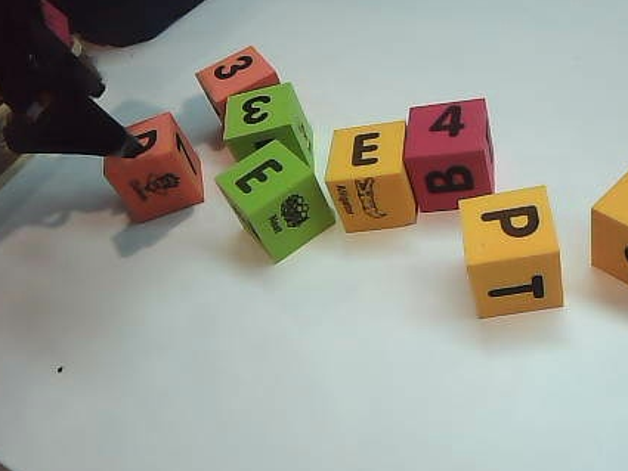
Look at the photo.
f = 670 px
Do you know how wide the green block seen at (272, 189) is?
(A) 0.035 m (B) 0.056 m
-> (B)
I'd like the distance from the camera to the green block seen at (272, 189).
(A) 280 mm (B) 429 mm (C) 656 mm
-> (B)
